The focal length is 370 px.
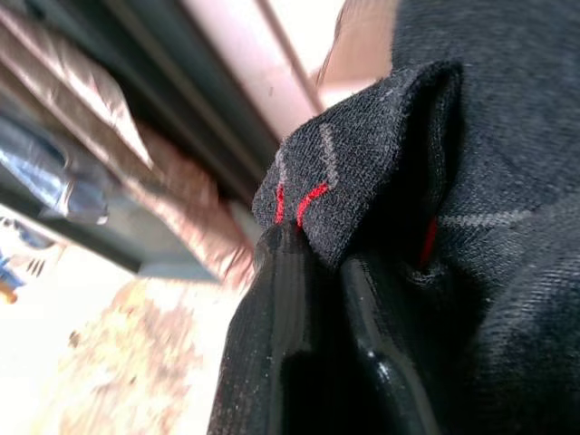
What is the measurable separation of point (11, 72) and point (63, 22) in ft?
0.267

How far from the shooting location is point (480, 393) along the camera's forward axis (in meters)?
0.061

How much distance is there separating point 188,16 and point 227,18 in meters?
0.048

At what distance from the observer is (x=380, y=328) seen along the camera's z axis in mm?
59

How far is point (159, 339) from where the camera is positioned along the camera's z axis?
1.153 m

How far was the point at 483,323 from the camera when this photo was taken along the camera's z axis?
66 millimetres

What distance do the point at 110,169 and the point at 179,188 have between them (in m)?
0.101

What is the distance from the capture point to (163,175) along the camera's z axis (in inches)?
19.19

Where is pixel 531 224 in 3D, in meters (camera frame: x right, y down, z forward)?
(0.048, 0.001, 0.074)

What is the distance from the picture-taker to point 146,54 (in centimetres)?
46.2

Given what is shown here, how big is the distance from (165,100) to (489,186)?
0.481 m

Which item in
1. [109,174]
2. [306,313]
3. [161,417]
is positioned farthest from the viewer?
[161,417]

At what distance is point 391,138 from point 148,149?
1.434 feet

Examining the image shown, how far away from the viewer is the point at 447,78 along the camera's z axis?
0.082m

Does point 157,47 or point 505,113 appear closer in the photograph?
point 505,113

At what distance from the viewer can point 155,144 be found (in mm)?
478

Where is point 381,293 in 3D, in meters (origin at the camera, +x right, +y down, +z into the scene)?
(0.016, 0.013, 0.065)

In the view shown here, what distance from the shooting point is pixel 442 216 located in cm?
8.9

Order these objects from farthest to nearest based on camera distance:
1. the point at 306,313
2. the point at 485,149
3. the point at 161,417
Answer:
the point at 161,417 > the point at 485,149 > the point at 306,313

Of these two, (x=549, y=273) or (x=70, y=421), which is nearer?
(x=549, y=273)

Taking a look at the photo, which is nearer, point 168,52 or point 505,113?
point 505,113

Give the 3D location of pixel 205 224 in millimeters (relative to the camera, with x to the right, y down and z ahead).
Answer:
(-130, 8, 540)

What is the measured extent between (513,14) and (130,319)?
137.7 cm
